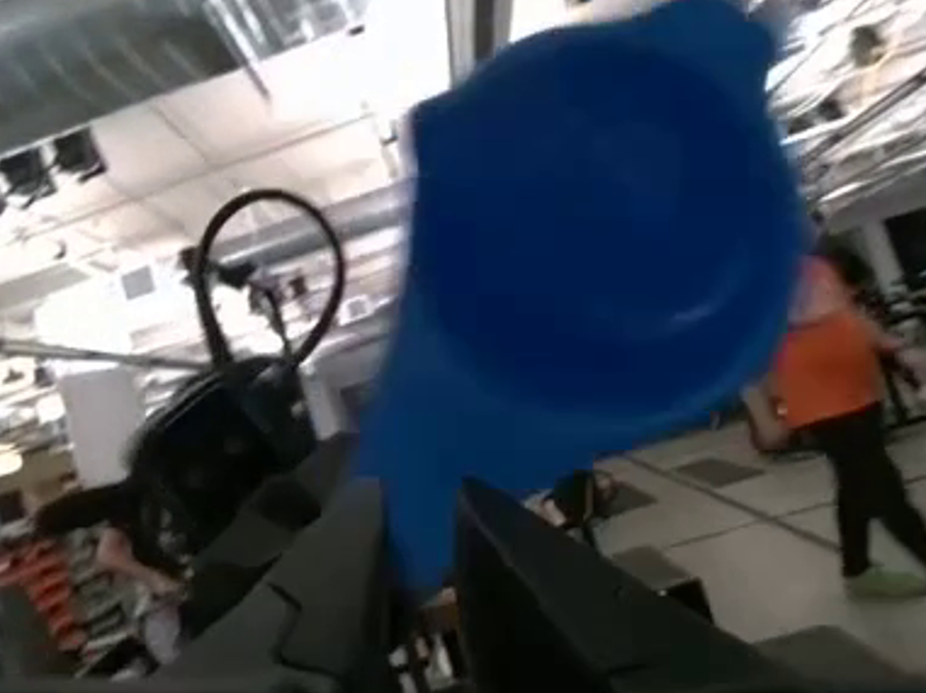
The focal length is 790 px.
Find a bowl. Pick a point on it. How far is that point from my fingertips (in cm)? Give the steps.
Where the fingertips would meet: pixel (431, 512), depth ≈ 10.9 cm
Bowl: pixel (591, 234), depth ≈ 13.7 cm
Forward = object depth − fingertip depth = 13.7 − 10.9 = 2.8 cm
Right of the fingertips ≈ 3.0 cm
Down from the fingertips ≈ -4.3 cm
Straight-line distance = √(forward² + right² + down²) = √(2.8² + 3.0² + (-4.3)²) = 5.9 cm
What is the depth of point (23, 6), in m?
2.265
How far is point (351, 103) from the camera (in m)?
3.848
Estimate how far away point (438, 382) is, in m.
0.149
